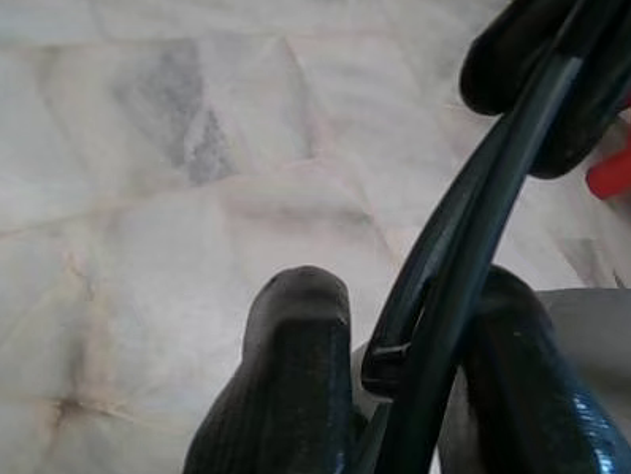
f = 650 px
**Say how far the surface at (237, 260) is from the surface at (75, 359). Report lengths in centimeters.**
Around 24.1 cm.

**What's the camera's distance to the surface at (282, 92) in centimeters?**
Around 104.1 cm.

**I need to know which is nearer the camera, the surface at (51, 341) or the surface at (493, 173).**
The surface at (493, 173).

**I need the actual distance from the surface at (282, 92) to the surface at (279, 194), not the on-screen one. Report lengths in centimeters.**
Around 18.8 cm.

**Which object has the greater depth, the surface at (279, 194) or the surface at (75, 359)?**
The surface at (279, 194).

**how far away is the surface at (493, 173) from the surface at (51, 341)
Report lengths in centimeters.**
Around 75.0 cm.

